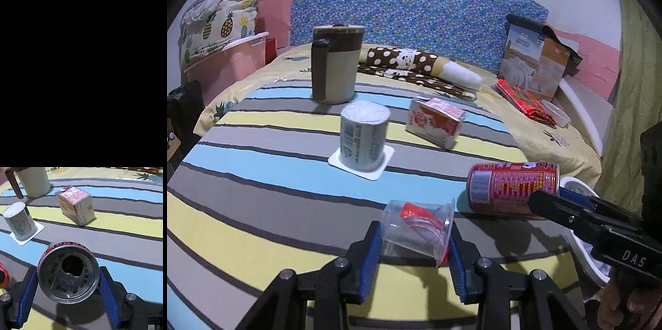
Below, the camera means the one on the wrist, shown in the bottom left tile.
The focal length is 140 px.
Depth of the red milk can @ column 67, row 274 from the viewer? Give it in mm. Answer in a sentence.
That's 121 millimetres.

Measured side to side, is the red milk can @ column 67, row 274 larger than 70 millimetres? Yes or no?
no

